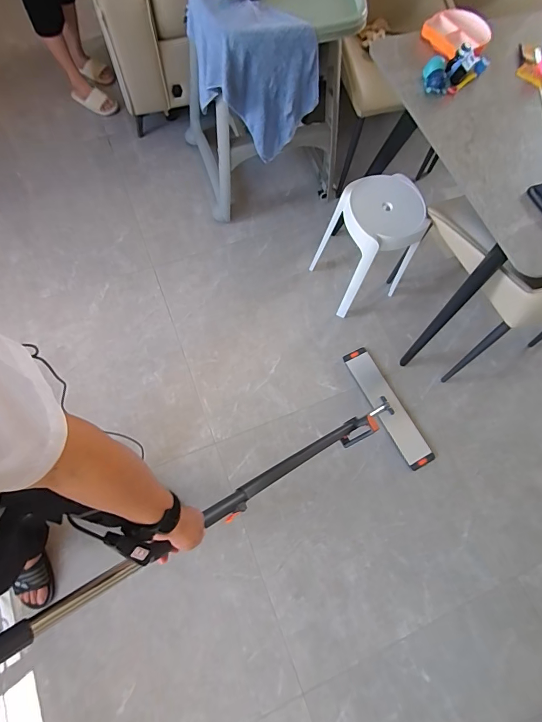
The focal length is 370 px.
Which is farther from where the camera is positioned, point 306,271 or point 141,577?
point 306,271

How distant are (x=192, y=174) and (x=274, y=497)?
1566mm

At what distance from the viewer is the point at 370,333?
4.995ft

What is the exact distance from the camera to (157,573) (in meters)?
1.22

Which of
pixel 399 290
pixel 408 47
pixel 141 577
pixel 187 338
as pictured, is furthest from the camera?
pixel 399 290

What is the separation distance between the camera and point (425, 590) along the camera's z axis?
1.24 meters

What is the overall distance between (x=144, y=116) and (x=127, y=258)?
801 mm

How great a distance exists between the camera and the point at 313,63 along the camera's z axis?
1114 mm

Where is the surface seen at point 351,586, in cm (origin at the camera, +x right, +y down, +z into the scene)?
(26.7, 75.4, 123.1)

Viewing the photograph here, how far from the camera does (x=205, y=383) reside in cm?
144.4

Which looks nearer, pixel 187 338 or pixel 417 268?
pixel 187 338

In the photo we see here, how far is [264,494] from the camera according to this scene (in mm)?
1323

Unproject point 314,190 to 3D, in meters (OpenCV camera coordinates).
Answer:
(0.210, -0.814, 1.765)

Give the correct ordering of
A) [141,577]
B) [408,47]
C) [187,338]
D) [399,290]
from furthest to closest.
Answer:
[399,290] > [187,338] > [141,577] > [408,47]

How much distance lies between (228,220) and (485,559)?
167.6 centimetres

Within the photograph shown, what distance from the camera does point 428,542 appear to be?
4.230ft

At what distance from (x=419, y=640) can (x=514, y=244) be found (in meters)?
1.22

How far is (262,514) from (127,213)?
4.677 ft

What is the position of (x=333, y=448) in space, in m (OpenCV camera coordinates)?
(0.234, 0.329, 1.383)

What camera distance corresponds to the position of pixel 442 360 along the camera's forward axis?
1.53m

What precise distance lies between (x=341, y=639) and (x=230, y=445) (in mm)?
707

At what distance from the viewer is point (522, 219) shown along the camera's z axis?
82.1cm
